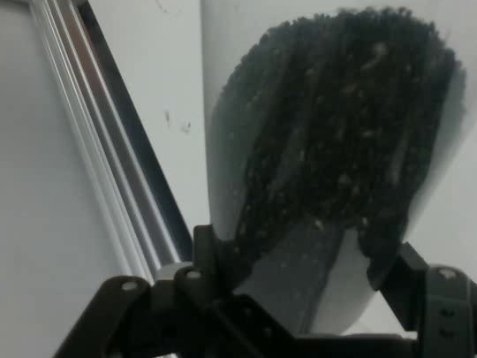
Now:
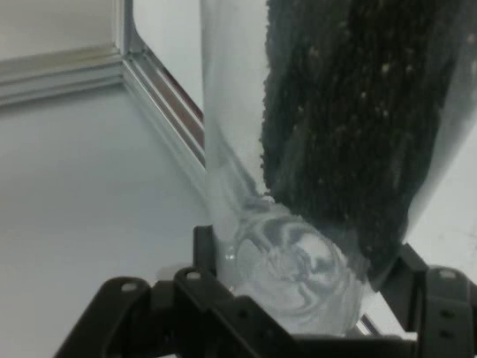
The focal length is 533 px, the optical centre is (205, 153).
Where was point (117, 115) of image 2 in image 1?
[11, 30]
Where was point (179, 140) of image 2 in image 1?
[71, 76]
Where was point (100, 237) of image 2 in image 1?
out of view
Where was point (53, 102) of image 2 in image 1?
out of view
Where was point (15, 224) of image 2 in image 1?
out of view
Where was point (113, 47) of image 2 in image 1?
out of view
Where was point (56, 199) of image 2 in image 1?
out of view
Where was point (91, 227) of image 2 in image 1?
out of view
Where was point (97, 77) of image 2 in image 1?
out of view
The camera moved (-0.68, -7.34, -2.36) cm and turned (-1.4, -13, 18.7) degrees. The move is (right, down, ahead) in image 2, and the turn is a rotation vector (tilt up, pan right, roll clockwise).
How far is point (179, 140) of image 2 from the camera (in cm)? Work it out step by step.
Match in image 1: (71, 76)
Lens distortion: small
With the camera's turn undone = (71, 76) rotated by (1.4, 13, -18.7) degrees = (173, 92)
Disparity in y = 92 - 140 = -48 px
Pixels from centre = 92 - 153 = -61 px
Depth = (focal length * move down - pixels from centre * move ahead) / disparity = (533 * (-7.34) - (-61) * (-2.36)) / (-48) = (-3912.22 - 143.96) / (-48) = -4056.18 / (-48) = 84.5 cm
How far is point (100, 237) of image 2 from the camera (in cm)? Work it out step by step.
Match in image 1: out of view, so can't triangulate
Estimated depth ≈ 73.5 cm
